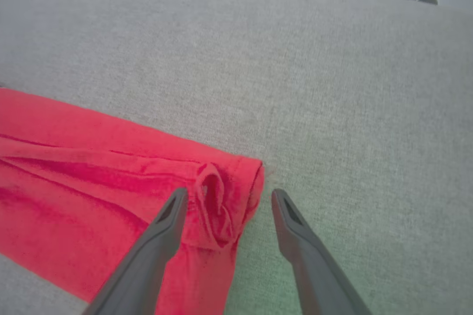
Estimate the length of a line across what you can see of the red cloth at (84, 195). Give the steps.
Physical span ≈ 12.2 cm
Edges: (57, 286), (108, 115)
Apparent span = √((108 - 57)² + (286 - 115)²) = 178 px
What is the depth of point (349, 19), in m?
0.212
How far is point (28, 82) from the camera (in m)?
0.194
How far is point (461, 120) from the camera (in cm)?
15.9
